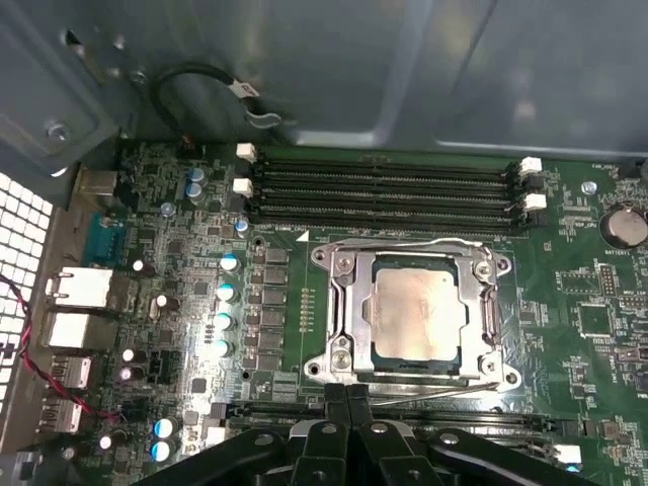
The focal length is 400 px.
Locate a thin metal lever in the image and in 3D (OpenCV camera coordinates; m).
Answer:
(468, 390), at (0.068, 0.066, 0.186)

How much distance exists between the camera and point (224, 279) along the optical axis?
202mm

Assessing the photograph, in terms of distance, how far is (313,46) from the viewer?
6.33 inches

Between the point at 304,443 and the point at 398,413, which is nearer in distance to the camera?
the point at 304,443

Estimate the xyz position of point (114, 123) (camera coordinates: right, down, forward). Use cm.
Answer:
(-8.8, -5.3, 17.0)

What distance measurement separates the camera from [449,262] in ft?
0.662

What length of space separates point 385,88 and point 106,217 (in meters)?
0.153

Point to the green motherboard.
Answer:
(578, 304)

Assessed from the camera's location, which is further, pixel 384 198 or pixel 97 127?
pixel 384 198

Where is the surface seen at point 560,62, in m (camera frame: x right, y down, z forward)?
(0.095, -0.074, 0.158)

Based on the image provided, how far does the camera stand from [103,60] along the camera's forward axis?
0.505ft

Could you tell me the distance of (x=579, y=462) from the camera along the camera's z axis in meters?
0.164

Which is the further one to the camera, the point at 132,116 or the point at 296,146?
the point at 296,146

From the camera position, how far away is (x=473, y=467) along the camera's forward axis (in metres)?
0.099

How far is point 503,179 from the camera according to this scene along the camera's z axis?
21.5 centimetres

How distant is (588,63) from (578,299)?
0.111 m

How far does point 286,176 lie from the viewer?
216 mm

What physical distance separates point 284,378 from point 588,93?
7.36 inches

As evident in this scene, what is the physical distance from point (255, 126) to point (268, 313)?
9.7cm

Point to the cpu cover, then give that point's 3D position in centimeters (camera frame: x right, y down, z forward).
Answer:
[355, 304], at (1.6, 2.7, 19.3)
